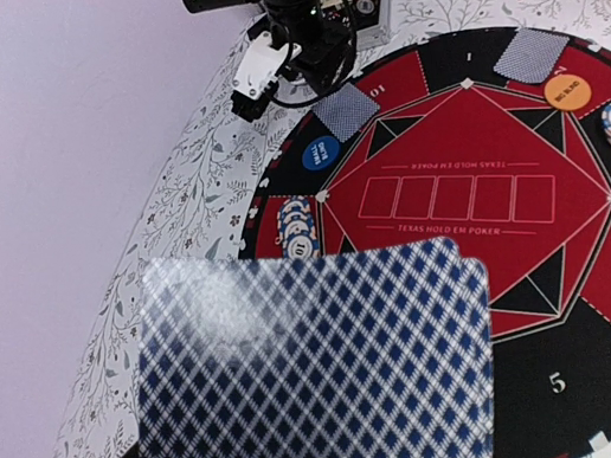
How far do I shift left or right to line up with the blue disc at (x=321, y=153), in m? Answer in JSON. Positive means left.
Answer: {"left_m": -0.011}
